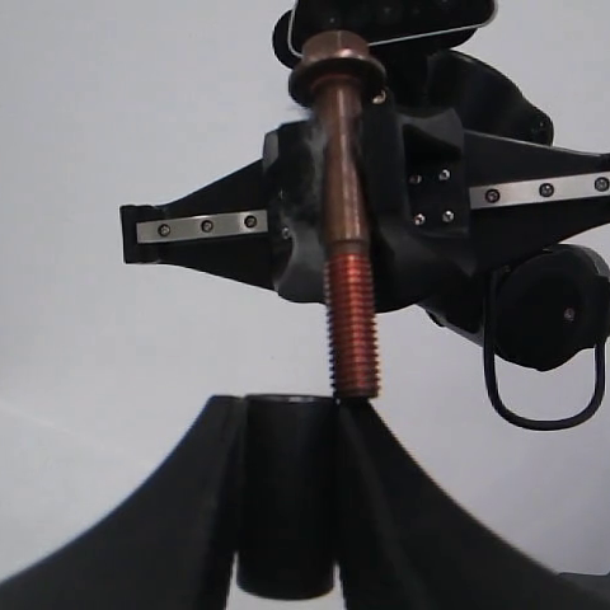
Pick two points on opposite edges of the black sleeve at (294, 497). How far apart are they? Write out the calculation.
True span ≈ 1.5 cm
Edges: (242, 496), (334, 498)
Span in pixels = √((334 − 242)² + (498 − 496)²) = 92 px
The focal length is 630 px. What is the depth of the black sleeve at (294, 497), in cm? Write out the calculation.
Depth = focal length × true span ÷ span in pixels = 630 × 1.5 ÷ 92 = 10.3 cm
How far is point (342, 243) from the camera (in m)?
0.12
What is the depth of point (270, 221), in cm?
20.3
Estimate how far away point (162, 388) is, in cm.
76.3
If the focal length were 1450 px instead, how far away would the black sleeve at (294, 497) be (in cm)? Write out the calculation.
Depth = focal length × true span ÷ span in pixels = 1450 × 1.5 ÷ 92 = 23.6 cm
